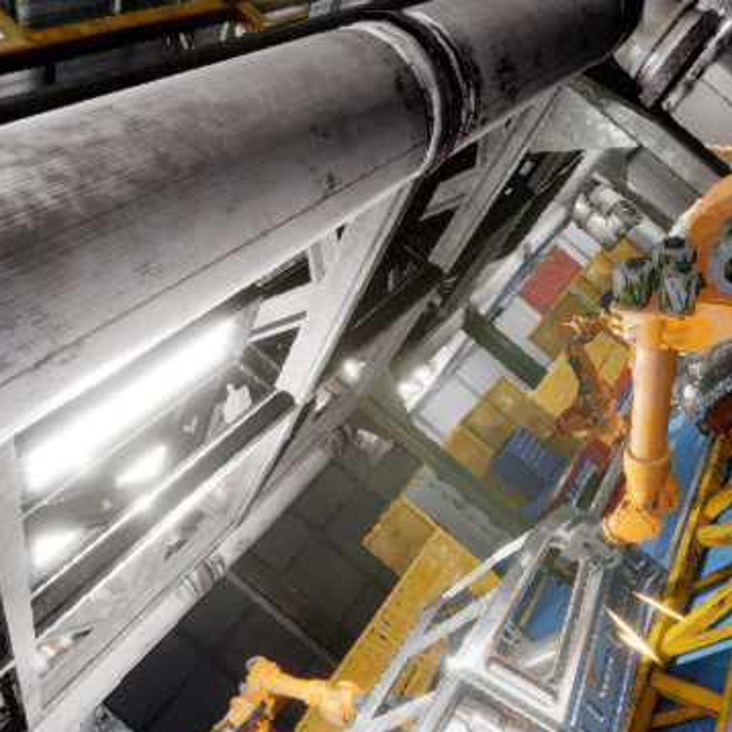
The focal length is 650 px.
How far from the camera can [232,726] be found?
555 centimetres

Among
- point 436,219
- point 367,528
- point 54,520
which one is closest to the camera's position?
point 54,520

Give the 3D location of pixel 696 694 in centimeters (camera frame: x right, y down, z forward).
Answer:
(219, 217, 393)

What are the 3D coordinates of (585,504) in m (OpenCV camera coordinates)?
(3.13, 1.97, 8.83)

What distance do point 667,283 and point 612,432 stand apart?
7.97 m

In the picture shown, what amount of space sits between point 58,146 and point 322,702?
14.3ft

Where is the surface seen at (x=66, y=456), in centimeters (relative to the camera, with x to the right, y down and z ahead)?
(-138, 44, 321)

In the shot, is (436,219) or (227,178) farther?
(436,219)

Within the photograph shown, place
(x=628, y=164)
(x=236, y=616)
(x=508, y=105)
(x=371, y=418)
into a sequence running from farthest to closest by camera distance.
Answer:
(x=628, y=164) > (x=236, y=616) > (x=371, y=418) > (x=508, y=105)

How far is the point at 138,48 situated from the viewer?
9988 mm

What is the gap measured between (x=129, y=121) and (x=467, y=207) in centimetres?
402

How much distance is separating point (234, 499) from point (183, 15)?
375 cm

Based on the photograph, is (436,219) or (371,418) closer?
(436,219)

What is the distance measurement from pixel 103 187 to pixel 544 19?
2.15 meters

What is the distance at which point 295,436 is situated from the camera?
656cm

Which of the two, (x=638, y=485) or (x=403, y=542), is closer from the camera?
(x=638, y=485)

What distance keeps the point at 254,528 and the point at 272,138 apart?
4935 mm

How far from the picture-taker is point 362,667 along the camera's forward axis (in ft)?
29.1

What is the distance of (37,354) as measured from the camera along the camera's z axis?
47.4 inches

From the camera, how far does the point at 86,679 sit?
485 cm

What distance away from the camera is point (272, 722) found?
14.0 m

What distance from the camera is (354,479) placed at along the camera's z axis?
60.1 ft

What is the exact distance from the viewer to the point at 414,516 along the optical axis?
1085 centimetres
